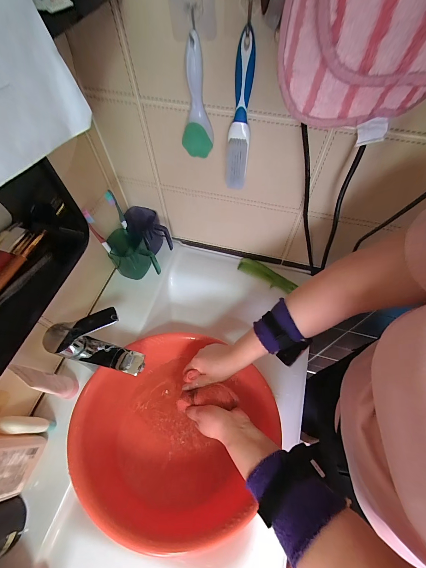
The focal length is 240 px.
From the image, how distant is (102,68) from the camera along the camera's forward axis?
395 mm

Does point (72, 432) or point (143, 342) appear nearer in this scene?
point (72, 432)

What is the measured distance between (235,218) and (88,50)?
0.34 m

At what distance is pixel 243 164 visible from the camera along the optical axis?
1.345 ft

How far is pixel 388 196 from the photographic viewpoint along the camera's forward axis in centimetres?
41.5

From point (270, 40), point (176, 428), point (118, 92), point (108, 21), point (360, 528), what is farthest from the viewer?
point (176, 428)

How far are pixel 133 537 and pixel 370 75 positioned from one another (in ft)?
1.67

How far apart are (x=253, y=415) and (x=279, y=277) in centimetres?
33.2

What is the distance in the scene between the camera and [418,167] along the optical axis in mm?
371

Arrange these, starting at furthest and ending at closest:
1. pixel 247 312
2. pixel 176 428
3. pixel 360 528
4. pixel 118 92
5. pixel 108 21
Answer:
pixel 247 312 → pixel 176 428 → pixel 118 92 → pixel 108 21 → pixel 360 528

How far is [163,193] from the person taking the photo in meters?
0.55

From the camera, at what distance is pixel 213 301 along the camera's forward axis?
0.64 metres

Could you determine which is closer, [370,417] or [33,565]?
[370,417]

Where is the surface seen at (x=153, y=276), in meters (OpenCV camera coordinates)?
(-0.151, -0.014, 0.624)

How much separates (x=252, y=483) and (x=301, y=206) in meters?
0.46

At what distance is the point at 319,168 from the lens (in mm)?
415

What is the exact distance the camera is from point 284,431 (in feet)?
1.39

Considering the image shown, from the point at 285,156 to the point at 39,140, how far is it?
378mm

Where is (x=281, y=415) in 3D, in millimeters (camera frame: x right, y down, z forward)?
(135, 259, 446)

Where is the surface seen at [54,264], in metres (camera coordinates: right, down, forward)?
(-0.194, -0.021, 0.302)

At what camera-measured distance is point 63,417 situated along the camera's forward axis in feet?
1.45

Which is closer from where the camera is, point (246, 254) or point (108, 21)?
point (108, 21)

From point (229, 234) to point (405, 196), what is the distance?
337 millimetres
